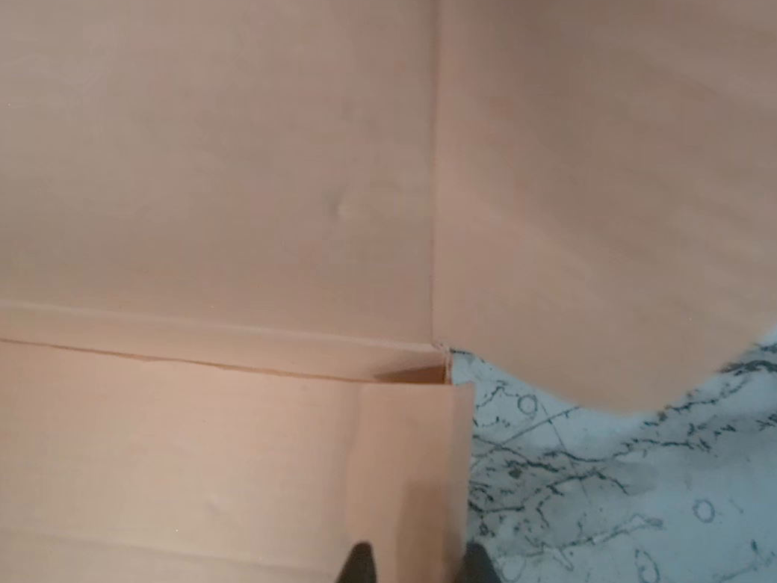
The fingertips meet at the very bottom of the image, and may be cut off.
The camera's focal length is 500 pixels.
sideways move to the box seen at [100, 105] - 0.036 meters to the left
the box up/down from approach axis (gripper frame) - 0.080 meters up
